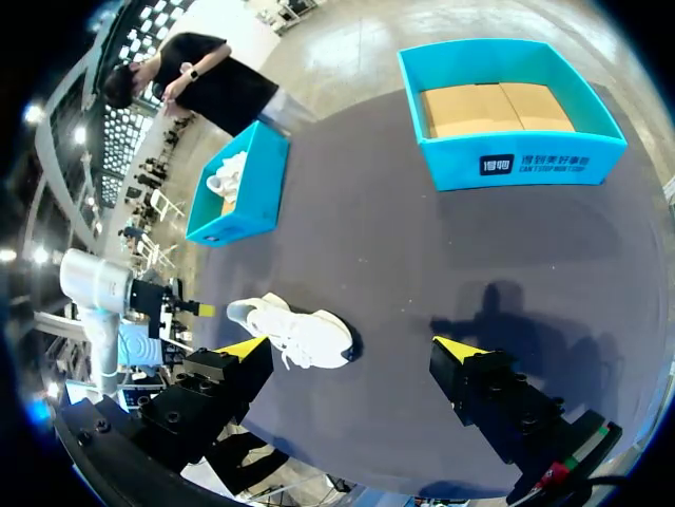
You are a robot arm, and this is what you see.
the shoe at pixel 294,334 range from camera	36.8 cm.
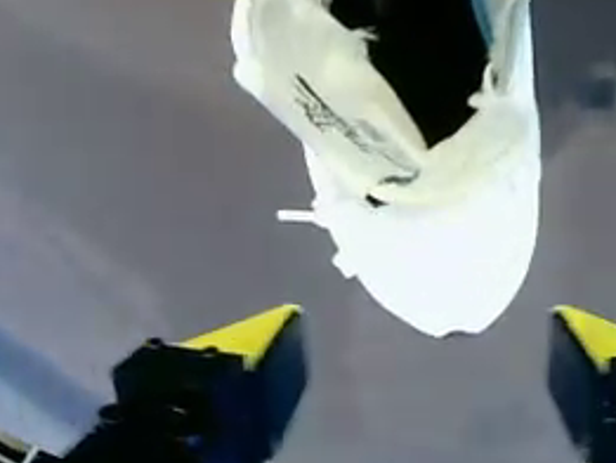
the spot at pixel 510,414 range from camera	32.1 cm.
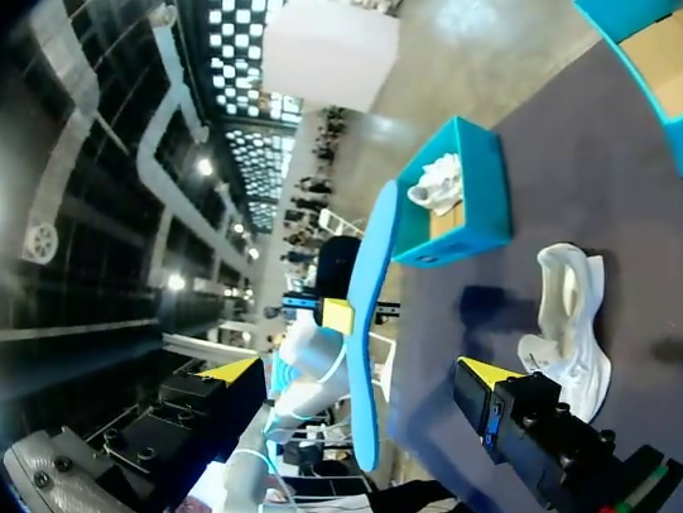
the insole at pixel 369,321 range from camera	18.7 cm.
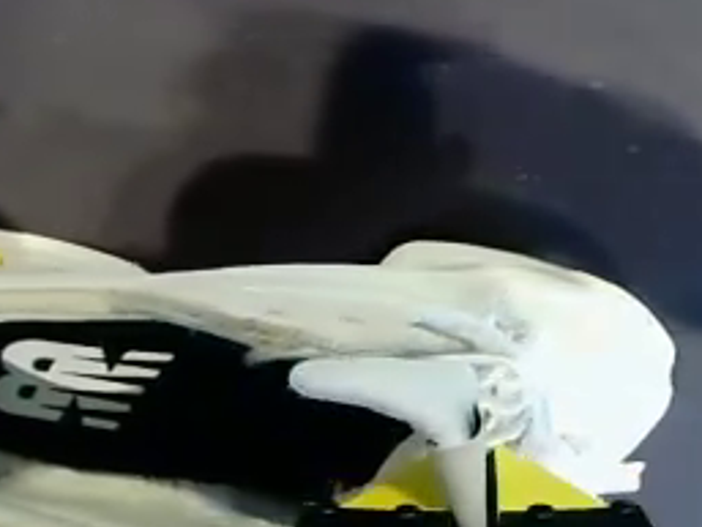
the dark insole at pixel 113,383 range from camera	16.2 cm.
